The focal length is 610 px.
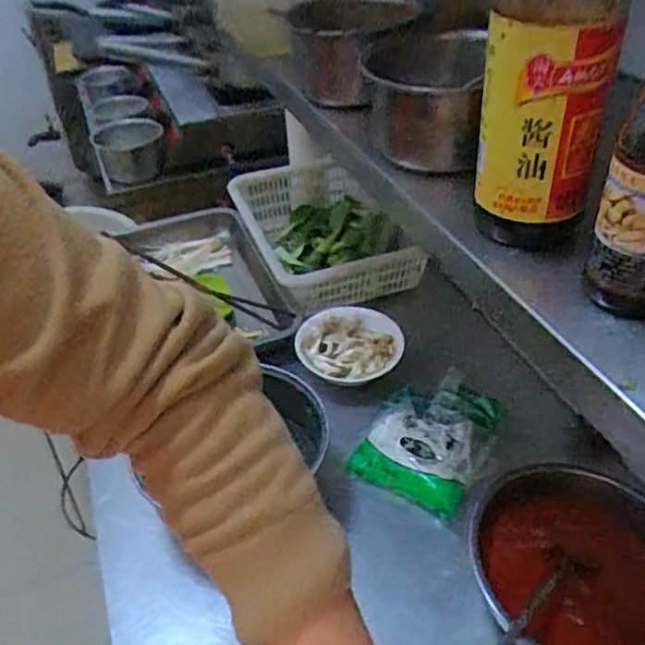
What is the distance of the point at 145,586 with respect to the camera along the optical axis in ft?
2.071

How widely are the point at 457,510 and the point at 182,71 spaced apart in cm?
109.2

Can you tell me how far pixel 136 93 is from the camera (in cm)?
145.3

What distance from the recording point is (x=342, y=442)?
0.755m

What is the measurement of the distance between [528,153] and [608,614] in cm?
44.9

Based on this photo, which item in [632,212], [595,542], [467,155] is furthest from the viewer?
[595,542]

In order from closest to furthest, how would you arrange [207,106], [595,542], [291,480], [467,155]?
[291,480] → [467,155] → [595,542] → [207,106]

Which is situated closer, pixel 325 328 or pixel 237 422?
pixel 237 422

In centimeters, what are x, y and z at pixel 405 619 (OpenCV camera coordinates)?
(8.0, 28.9, 59.2)

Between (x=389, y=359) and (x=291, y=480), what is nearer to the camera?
(x=291, y=480)

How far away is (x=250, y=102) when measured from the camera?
115.3 centimetres

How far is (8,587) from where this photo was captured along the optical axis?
4.871ft

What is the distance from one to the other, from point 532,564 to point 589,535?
6.2cm

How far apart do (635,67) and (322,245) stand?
68.8cm

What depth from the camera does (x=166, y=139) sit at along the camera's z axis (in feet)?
4.116

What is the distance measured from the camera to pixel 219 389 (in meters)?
0.318

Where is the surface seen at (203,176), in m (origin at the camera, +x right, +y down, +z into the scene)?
(-0.245, -0.300, 1.254)

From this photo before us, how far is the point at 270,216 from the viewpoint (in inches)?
42.78

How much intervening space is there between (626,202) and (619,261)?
34 mm

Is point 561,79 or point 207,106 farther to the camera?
point 207,106

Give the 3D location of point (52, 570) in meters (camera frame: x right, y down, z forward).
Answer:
(-0.667, 0.612, 1.502)

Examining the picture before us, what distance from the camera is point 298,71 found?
578 millimetres

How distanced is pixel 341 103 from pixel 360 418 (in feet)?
1.279
